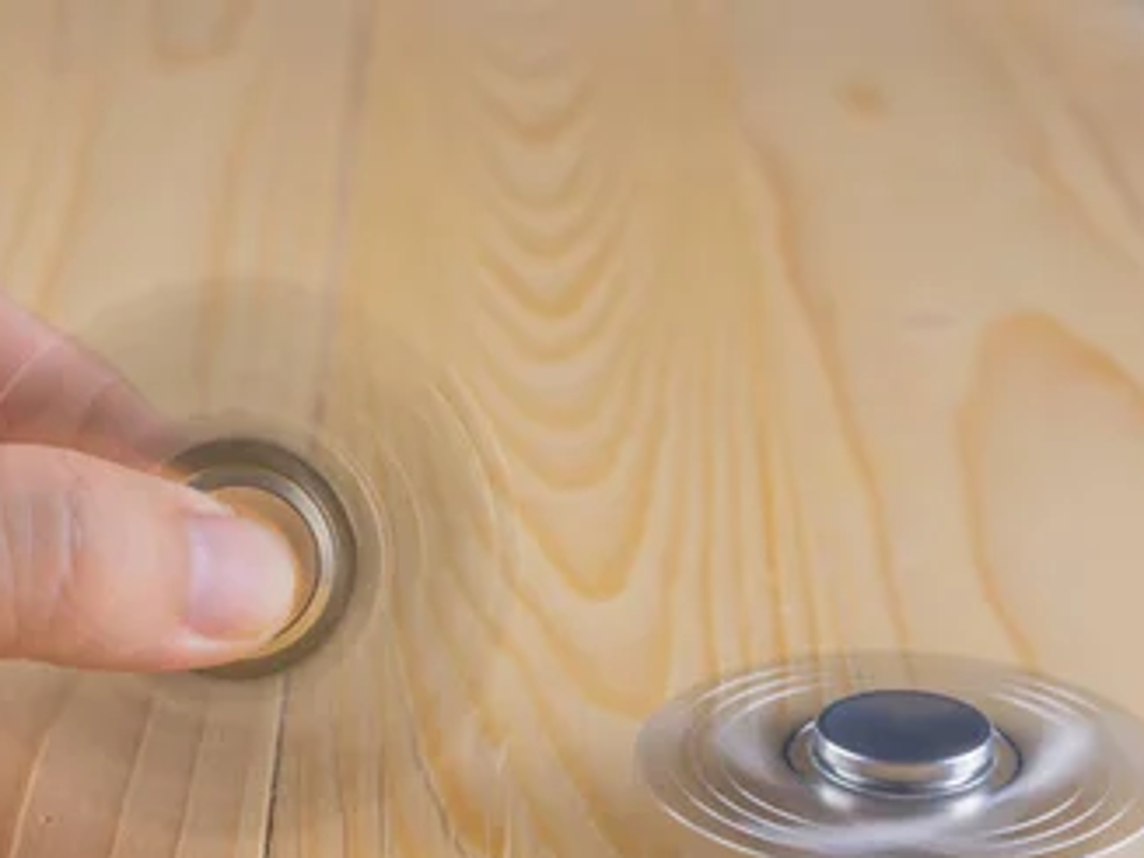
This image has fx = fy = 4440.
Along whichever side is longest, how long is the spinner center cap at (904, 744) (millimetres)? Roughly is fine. It measures roughly 22 mm.
